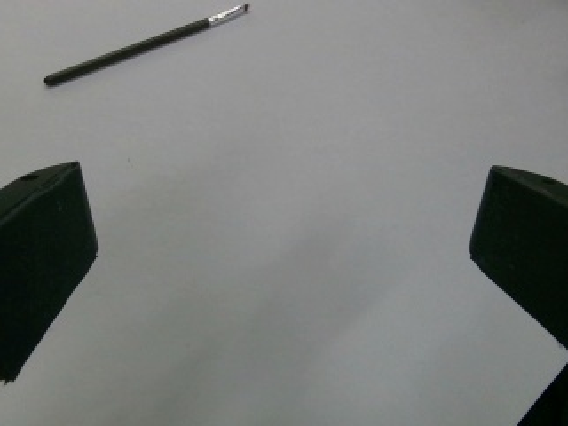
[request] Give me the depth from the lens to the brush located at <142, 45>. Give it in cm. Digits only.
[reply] 24.1
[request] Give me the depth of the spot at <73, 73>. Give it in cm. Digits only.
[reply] 22.2
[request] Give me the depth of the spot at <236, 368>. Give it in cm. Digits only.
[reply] 15.1
